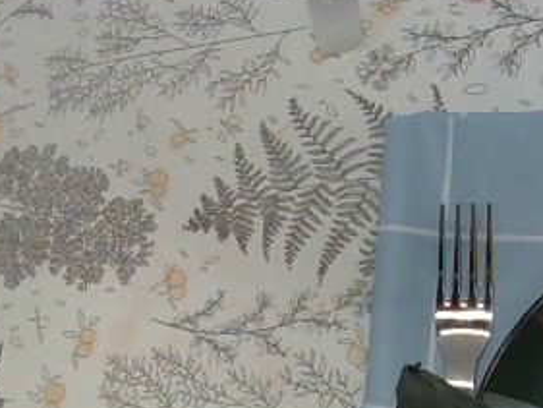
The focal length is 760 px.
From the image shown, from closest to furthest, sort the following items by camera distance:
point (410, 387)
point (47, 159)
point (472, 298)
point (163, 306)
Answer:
1. point (410, 387)
2. point (472, 298)
3. point (163, 306)
4. point (47, 159)

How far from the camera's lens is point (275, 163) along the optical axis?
15.85 inches

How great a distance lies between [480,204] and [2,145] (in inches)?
11.35

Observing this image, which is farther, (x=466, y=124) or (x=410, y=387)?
(x=466, y=124)

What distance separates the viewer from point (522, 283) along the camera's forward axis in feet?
1.11

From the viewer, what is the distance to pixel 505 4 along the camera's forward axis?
0.39 m

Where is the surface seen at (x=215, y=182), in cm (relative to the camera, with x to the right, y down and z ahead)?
(-3.1, -1.1, 41.1)

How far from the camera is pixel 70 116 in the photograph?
0.46 meters

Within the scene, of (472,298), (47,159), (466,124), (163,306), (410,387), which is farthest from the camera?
(47,159)

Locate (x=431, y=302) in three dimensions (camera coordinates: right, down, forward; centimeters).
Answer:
(7.1, 4.5, 34.7)

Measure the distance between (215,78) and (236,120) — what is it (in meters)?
0.03

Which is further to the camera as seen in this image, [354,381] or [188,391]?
[188,391]

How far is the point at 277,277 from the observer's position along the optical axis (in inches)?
15.05

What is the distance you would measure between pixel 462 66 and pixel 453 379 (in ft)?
0.50

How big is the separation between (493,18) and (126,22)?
0.21 meters

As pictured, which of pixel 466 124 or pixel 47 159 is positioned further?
pixel 47 159

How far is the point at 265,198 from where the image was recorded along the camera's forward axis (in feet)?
1.31

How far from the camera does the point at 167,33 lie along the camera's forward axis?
453 mm

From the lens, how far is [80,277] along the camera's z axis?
42.0 centimetres

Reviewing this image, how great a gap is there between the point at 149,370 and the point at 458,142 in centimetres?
18.9

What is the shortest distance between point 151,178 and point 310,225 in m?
0.10

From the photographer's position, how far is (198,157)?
0.42 m

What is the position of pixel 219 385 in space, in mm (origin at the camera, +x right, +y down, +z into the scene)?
(-26, 91, 373)
